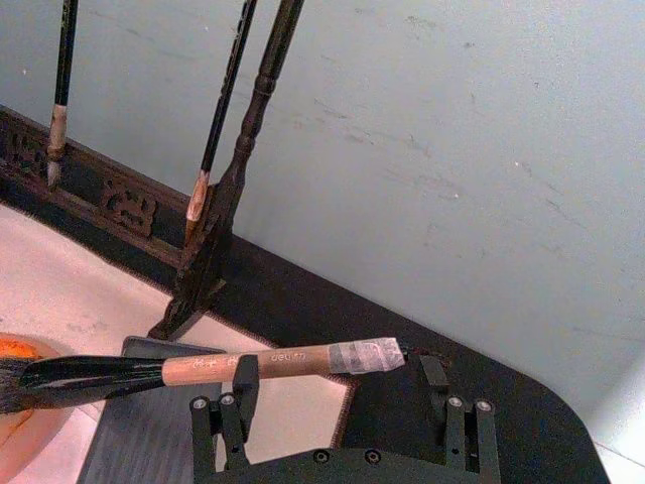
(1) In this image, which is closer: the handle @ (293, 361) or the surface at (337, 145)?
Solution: The handle @ (293, 361)
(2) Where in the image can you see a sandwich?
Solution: There isn't a sandwich in this view.
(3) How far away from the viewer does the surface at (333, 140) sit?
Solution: 42.8 cm
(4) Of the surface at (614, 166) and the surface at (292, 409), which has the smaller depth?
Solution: The surface at (292, 409)
